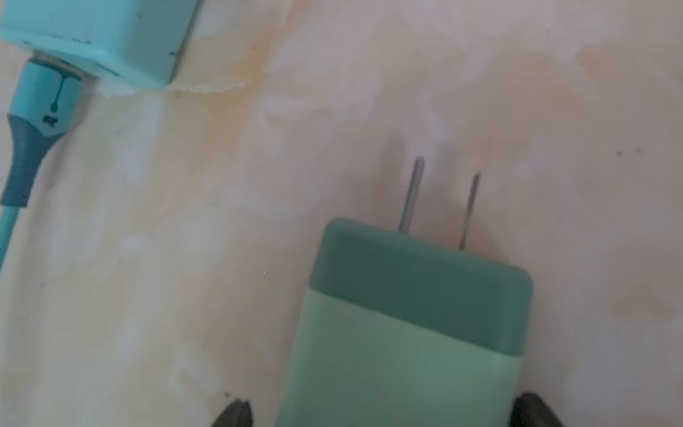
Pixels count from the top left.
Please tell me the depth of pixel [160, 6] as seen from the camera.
12 centimetres
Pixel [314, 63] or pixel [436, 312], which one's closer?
pixel [436, 312]
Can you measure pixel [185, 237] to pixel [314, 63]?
6 centimetres
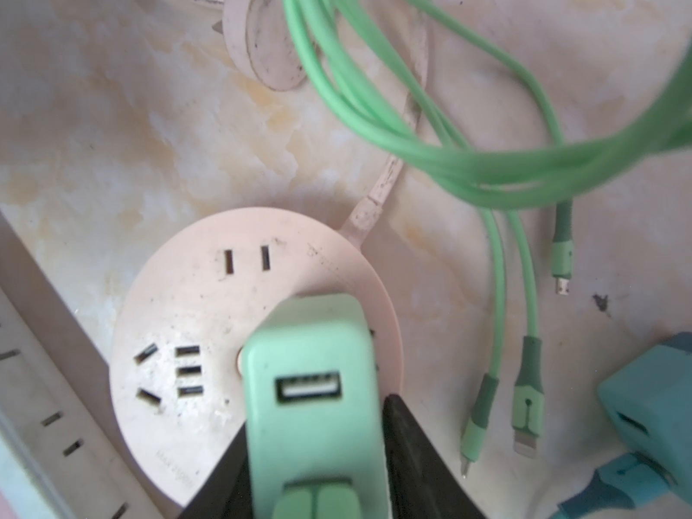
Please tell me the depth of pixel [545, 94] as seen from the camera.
13 centimetres
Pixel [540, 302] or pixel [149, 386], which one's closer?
pixel [149, 386]
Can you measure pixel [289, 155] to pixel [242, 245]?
5 centimetres
